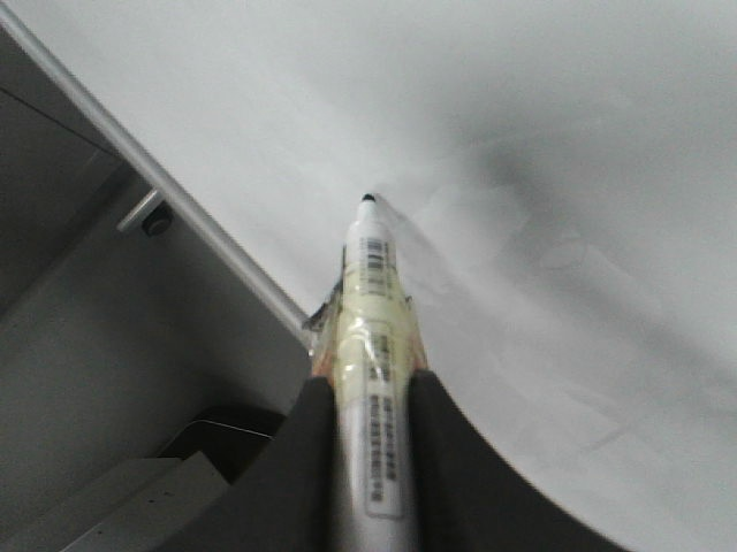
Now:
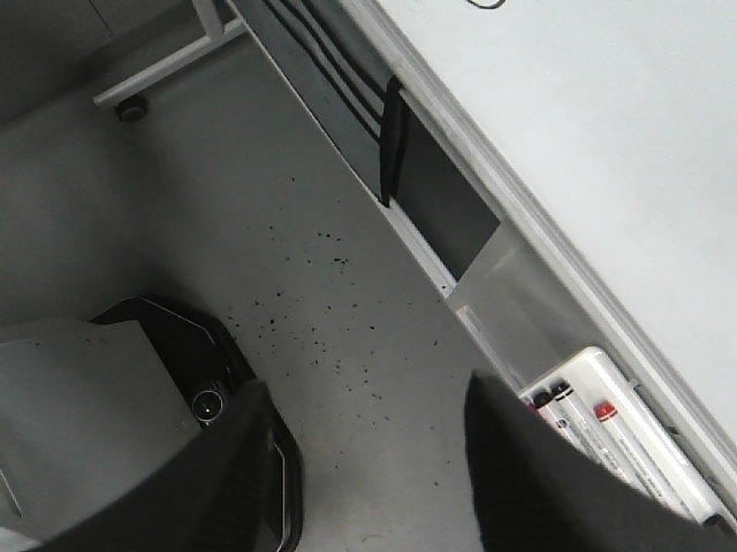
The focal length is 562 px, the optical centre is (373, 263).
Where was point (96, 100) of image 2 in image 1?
[118, 229]
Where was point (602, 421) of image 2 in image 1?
out of view
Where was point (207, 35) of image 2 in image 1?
hidden
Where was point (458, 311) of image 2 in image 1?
hidden
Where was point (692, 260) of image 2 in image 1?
out of view
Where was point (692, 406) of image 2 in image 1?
out of view
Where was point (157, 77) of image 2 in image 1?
hidden
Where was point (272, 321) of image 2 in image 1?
hidden
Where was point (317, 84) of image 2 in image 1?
hidden
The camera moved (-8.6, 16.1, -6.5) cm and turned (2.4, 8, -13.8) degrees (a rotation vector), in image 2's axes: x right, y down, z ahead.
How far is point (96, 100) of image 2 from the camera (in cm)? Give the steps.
In image 1: (118, 229)
Lens distortion: small
Without the rotation = (118, 229) rotated by (-2.4, -8, 13.8) degrees = (33, 177)
Disparity in y = 177 − 100 = 77 px
Pixels from centre = 177 − 263 = -86 px
Depth = (focal length × move down − pixels from centre × move ahead) ÷ disparity = (562 × 16.1 − (-86) × (-6.5)) ÷ 77 = (9048.2 − 559) ÷ 77 = 8489.2 ÷ 77 = 110.2 cm
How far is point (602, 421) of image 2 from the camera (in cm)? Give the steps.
In image 1: out of view, so can't triangulate
Depth by eye ≈ 41.9 cm
